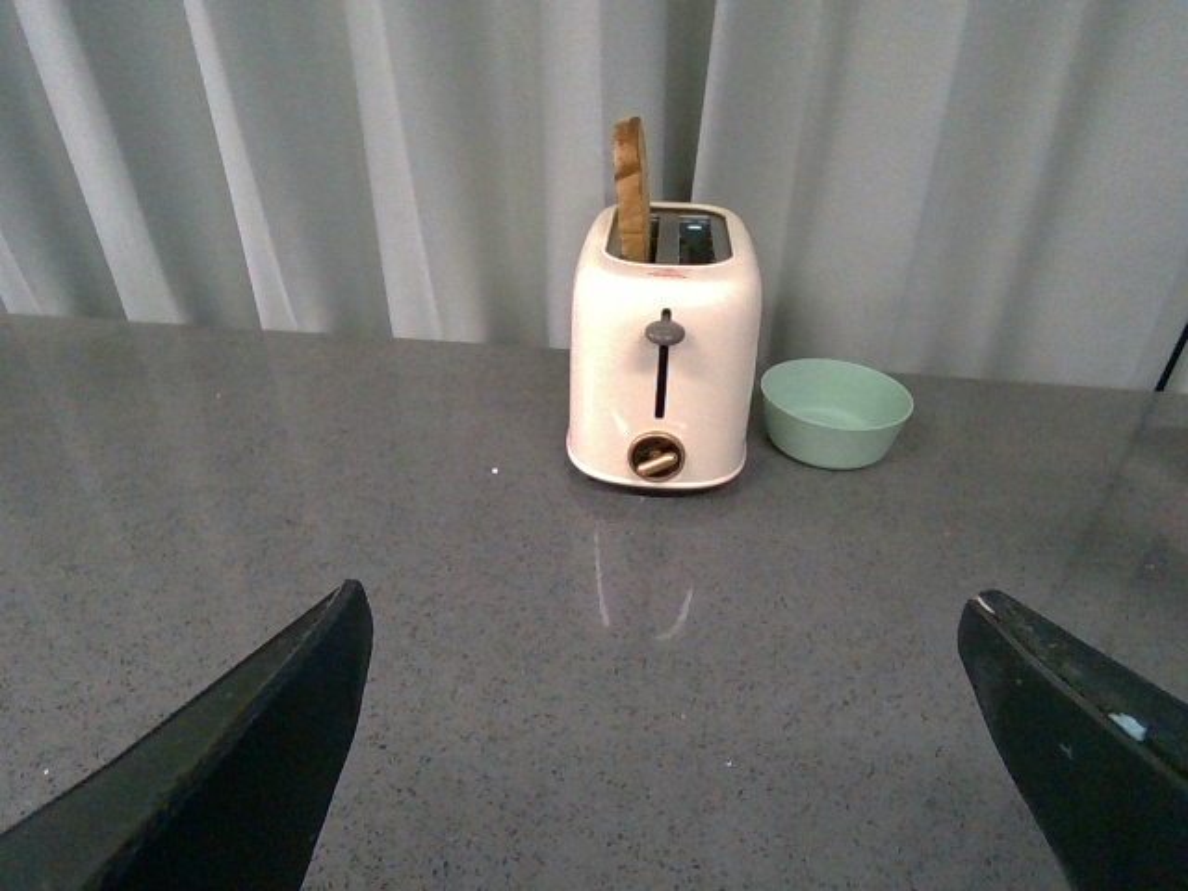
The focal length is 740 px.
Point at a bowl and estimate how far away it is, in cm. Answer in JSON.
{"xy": [838, 409], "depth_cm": 65.6}
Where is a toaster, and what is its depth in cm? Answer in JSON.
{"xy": [661, 351], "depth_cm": 47.2}
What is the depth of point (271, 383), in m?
0.707
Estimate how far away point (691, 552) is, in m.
0.496
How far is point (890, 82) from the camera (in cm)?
60.3
